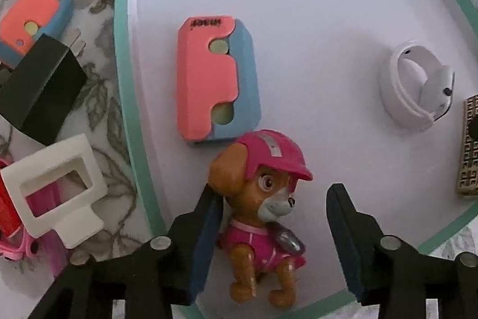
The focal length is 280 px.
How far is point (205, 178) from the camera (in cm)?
13.9
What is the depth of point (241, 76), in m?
0.139
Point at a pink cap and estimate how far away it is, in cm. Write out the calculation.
Pixel: (269, 149)
Endpoints: (245, 168), (302, 153)
Size in the image = √((302 − 245)² + (168 − 153)²) = 59 px
Physical size ≈ 2.4 cm
Depth = focal length × physical size / size in the image = 280 × 2.4 / 59 = 11.4 cm
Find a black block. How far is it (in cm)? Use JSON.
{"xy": [36, 100], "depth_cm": 9.9}
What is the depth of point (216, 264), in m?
0.127
